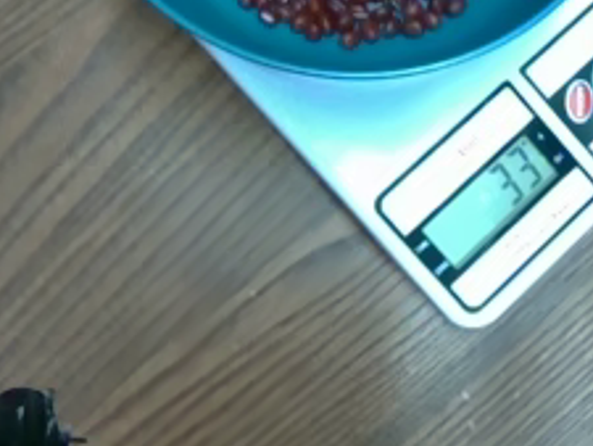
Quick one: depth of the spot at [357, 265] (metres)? around 0.327 metres
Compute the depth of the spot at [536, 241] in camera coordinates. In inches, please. around 12.1 inches
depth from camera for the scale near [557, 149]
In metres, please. around 0.305 metres
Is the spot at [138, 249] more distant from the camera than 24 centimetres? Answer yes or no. yes
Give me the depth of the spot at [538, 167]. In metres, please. around 0.306 metres
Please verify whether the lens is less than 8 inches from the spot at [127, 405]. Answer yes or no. no
